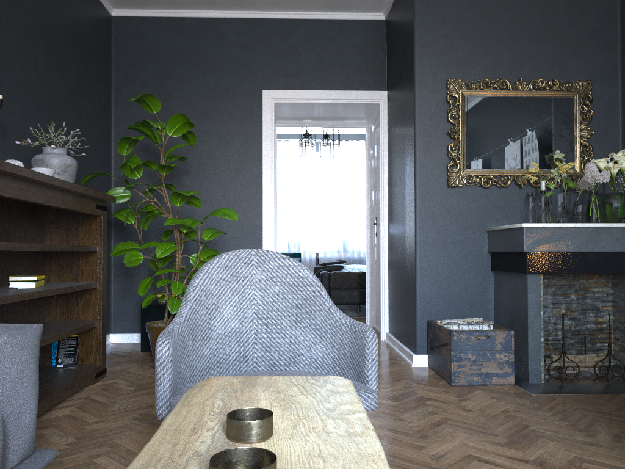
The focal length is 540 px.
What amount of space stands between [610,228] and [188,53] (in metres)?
3.74

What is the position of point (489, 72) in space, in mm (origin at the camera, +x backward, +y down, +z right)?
(-3867, -1215, 1263)

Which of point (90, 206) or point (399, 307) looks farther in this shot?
point (399, 307)

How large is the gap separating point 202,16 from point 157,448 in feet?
16.1

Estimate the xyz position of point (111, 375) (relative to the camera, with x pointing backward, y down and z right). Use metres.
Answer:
(-3.54, 0.86, -1.31)

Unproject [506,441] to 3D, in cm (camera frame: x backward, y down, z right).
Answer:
(-228, 83, 81)

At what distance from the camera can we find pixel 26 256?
127 inches

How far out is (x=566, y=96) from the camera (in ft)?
12.7

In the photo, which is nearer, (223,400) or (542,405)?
(223,400)

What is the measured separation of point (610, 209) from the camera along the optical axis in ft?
11.7

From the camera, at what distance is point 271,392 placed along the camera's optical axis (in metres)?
0.96

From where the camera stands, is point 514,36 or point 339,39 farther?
point 339,39

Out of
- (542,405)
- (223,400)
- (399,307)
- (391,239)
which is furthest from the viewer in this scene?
(391,239)

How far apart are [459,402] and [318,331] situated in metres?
1.44

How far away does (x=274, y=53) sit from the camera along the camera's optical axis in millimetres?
4955

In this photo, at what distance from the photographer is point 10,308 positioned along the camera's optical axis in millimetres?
3045

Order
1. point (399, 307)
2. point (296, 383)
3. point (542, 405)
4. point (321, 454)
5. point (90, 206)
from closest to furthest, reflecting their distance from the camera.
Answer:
point (321, 454) → point (296, 383) → point (542, 405) → point (90, 206) → point (399, 307)

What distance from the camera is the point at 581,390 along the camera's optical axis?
3.10 m

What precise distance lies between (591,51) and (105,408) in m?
3.96

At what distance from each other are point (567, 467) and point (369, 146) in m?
4.33

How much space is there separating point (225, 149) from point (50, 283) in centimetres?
208

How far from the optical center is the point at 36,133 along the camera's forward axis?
11.3 ft

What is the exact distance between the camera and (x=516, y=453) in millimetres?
2145
